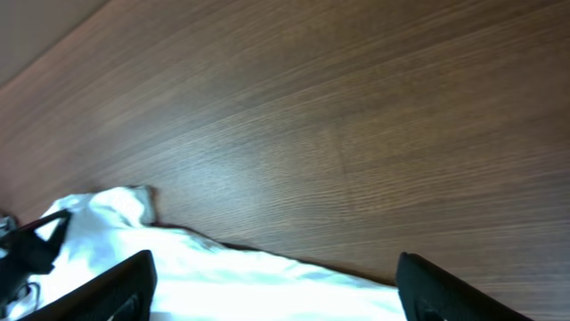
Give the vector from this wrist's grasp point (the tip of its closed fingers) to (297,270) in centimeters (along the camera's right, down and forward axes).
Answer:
(1.7, 9.2, 23.5)

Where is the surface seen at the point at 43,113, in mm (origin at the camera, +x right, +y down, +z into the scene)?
(-425, -81, 508)

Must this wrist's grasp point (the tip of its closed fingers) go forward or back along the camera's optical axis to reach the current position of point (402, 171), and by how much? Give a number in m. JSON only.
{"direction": "forward", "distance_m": 0.187}

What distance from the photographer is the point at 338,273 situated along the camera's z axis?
0.312 meters

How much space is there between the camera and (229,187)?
1.188ft

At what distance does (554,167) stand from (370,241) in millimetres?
166

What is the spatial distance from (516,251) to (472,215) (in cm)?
4.4

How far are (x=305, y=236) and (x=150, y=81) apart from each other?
29.9 cm

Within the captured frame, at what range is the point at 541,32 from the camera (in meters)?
0.234

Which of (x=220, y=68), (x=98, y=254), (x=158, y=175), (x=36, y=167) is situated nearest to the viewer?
(x=220, y=68)

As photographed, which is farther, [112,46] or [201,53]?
[112,46]

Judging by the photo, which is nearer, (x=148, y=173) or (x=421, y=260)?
(x=421, y=260)

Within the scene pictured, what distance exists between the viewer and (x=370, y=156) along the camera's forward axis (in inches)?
11.56

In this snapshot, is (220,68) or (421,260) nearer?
(421,260)

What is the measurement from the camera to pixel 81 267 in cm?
48.5

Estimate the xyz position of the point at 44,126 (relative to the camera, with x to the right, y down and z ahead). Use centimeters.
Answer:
(-42.2, -5.9, 50.9)

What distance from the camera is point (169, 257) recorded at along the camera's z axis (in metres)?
0.407

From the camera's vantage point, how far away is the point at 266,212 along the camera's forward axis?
0.344 m

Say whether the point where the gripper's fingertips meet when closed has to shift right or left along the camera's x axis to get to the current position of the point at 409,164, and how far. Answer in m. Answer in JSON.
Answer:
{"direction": "right", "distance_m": 0.123}

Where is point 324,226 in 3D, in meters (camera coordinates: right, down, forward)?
(0.046, 0.073, 0.317)

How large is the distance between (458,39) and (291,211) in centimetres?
23.5

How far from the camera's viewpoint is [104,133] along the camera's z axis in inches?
17.62

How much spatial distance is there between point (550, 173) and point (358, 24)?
8.42 inches

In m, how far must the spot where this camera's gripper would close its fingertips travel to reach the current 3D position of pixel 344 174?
0.221

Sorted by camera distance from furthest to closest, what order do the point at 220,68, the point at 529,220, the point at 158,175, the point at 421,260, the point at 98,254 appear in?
the point at 98,254, the point at 158,175, the point at 220,68, the point at 529,220, the point at 421,260

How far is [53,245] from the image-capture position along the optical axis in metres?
0.440

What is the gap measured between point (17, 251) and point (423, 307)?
516mm
